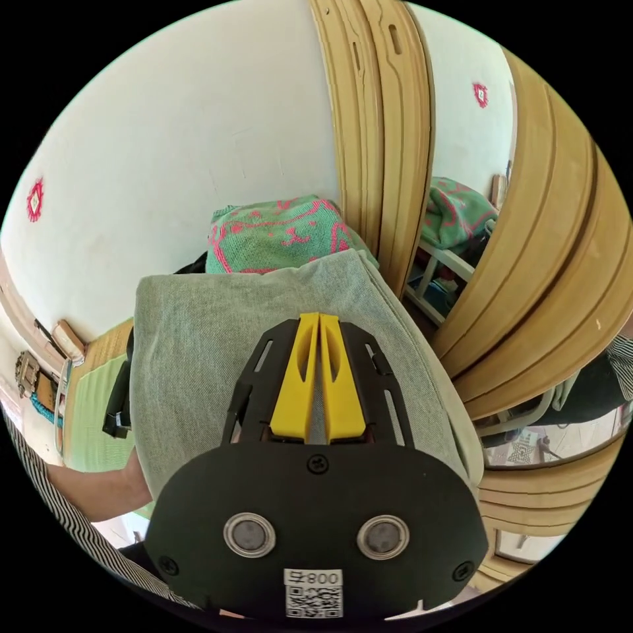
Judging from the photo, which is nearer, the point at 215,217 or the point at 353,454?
the point at 353,454

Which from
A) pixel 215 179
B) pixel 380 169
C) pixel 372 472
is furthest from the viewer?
pixel 215 179

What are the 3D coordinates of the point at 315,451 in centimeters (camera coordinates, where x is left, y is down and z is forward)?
(0.1, 3.9, 4.8)

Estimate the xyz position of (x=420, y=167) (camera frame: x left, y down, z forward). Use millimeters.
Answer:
(-198, -305, 259)

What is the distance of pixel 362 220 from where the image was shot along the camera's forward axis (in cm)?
51.1

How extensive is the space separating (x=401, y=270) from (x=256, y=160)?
614 mm

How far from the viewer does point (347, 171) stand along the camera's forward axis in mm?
463

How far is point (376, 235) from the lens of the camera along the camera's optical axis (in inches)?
19.61

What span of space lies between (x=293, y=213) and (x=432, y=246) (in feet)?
1.252

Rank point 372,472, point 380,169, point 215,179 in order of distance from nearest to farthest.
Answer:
point 372,472 < point 380,169 < point 215,179

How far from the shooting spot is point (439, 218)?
414 mm

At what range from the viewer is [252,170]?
0.501 m

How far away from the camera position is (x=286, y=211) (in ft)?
1.224

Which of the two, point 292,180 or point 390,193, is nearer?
point 390,193

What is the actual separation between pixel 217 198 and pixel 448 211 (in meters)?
0.753

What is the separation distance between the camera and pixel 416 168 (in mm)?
260

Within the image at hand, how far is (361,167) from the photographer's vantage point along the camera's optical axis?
390mm

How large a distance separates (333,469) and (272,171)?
0.776m

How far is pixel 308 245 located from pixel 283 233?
0.055m

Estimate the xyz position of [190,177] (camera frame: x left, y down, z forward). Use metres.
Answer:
(0.451, -0.500, 0.431)

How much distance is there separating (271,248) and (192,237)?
552mm

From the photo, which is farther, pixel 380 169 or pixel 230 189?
pixel 230 189

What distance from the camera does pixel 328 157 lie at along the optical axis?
534mm
